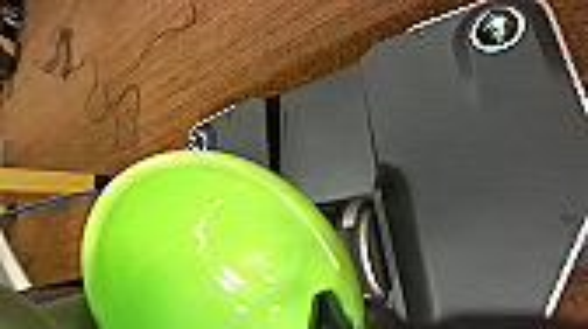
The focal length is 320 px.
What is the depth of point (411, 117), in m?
0.432
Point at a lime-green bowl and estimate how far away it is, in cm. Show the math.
Location: (218, 246)
Edges: (85, 239), (337, 239)
Span in the image = 337 - 85 = 252 px
Actual span ≈ 11.1 cm
Depth = focal length × actual span / span in the image = 320 × 11.1 / 252 = 14.1 cm
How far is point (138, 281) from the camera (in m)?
0.149
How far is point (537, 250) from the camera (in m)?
0.340
